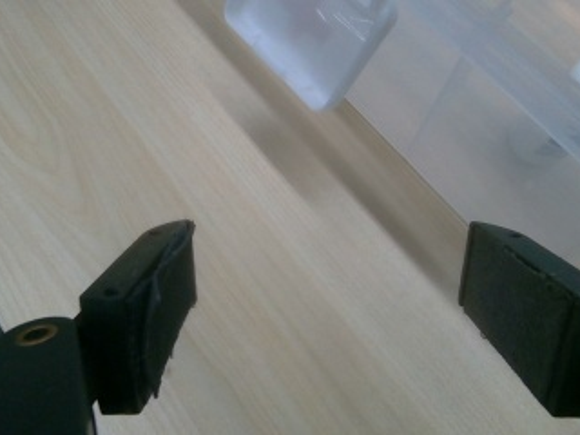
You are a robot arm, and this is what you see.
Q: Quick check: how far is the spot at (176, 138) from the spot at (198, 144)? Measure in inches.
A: 0.5 inches.
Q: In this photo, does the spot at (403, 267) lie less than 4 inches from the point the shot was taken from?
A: No.
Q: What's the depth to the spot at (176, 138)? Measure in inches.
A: 8.6 inches.
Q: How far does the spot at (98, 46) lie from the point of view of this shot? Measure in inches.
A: 9.2 inches.
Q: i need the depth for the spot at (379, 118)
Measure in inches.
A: 8.6 inches.
